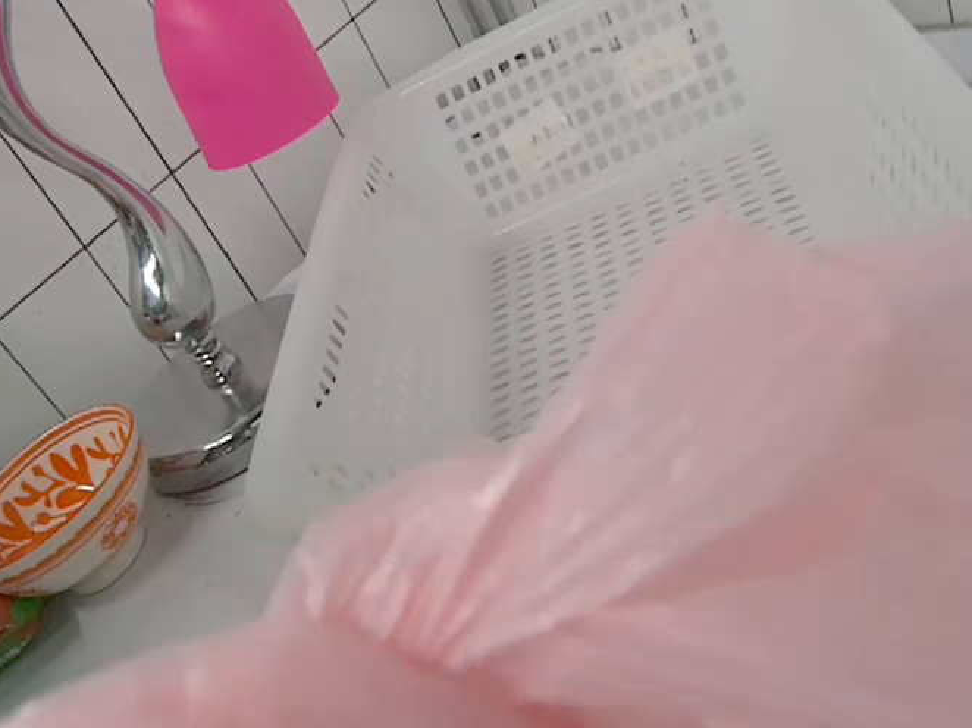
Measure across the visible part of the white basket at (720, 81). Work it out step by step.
Actual size ≈ 26.9 cm
Edges: (288, 324), (925, 44)
Size in the image = √((925 − 288)² + (324 − 44)²) = 696 px
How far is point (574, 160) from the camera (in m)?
0.61
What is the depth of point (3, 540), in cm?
53.2
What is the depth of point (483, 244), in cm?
61.7
